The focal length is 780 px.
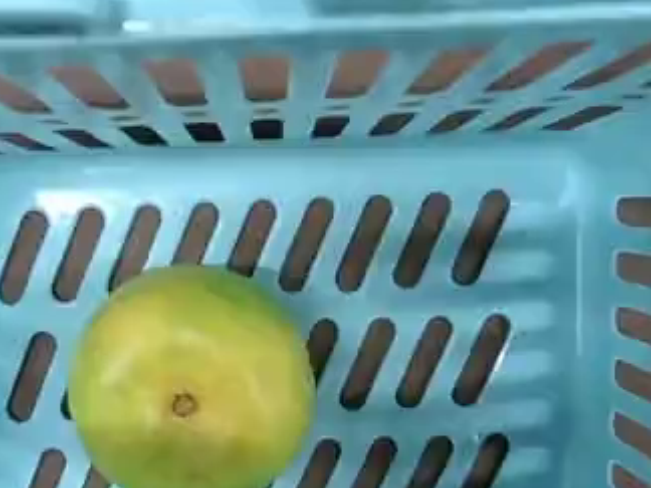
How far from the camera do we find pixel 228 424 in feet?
0.772

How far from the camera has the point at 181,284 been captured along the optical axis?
0.246m

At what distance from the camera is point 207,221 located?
29.6 centimetres

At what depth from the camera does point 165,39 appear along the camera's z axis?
0.132m

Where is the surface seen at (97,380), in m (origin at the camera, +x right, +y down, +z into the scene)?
(-0.071, 0.043, 0.237)

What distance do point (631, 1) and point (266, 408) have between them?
0.153m

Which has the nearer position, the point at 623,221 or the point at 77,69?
the point at 77,69

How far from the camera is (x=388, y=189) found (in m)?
0.299

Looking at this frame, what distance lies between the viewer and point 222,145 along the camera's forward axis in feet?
0.908

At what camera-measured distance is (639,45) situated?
161mm

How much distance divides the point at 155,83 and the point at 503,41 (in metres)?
0.072

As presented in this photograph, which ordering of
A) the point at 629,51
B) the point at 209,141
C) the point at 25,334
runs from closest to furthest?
the point at 629,51, the point at 209,141, the point at 25,334

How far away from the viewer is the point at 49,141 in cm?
24.4

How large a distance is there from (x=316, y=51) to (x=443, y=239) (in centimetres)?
16.5

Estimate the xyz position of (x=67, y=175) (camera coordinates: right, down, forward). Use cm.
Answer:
(-9.8, -2.6, 28.8)

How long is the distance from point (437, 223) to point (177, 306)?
111 millimetres

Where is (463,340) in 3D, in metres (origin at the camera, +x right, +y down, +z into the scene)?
(0.052, 0.037, 0.305)

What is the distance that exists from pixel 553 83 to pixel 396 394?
0.149m

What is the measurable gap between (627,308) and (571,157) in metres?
0.059

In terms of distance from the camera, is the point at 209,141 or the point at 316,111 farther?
the point at 209,141

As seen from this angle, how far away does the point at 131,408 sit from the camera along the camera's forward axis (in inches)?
9.20

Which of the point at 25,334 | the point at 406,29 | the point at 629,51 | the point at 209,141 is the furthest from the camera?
the point at 25,334

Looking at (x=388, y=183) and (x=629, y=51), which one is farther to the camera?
(x=388, y=183)
